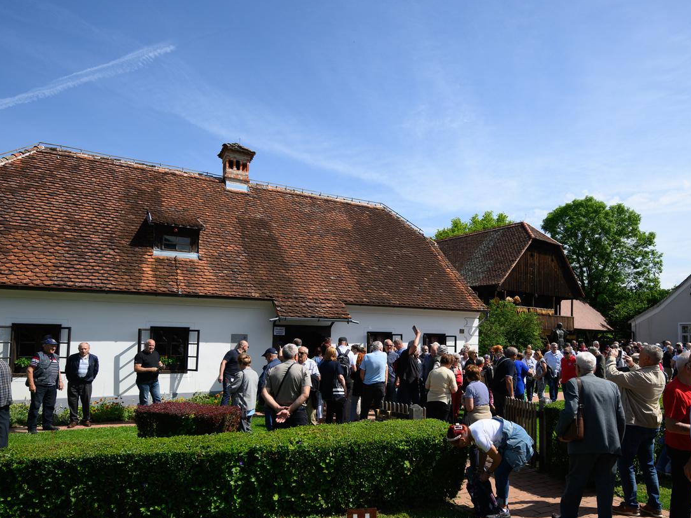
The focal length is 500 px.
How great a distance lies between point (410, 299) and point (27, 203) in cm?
1291

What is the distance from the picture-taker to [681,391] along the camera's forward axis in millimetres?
5473

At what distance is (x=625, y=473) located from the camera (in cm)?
612

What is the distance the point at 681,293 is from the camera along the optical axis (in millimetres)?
34462

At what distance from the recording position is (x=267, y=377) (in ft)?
26.7

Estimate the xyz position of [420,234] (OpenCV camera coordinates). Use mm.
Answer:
(3538, -1123, 23472)

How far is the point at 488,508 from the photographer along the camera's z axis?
5949 mm

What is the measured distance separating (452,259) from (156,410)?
2888 centimetres

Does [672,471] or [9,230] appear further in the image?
[9,230]

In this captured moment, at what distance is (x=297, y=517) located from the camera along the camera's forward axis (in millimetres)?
5963

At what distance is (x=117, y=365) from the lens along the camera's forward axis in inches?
550

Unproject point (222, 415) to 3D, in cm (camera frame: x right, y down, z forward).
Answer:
(-208, 266, 835)

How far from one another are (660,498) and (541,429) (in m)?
1.87

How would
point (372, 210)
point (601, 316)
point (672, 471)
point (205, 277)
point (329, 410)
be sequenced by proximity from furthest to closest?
point (601, 316) → point (372, 210) → point (205, 277) → point (329, 410) → point (672, 471)

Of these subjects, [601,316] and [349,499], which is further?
[601,316]

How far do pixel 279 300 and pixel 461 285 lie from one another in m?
8.65

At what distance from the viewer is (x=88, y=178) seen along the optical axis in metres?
17.4

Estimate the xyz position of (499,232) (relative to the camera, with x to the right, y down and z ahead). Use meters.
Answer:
(10.58, -1.78, 34.20)

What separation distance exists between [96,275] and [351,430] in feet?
33.7

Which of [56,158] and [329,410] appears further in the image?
[56,158]

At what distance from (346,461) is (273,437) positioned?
97 centimetres

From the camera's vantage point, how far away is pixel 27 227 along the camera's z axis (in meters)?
14.6

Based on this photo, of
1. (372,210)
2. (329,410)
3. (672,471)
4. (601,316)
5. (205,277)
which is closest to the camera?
(672,471)
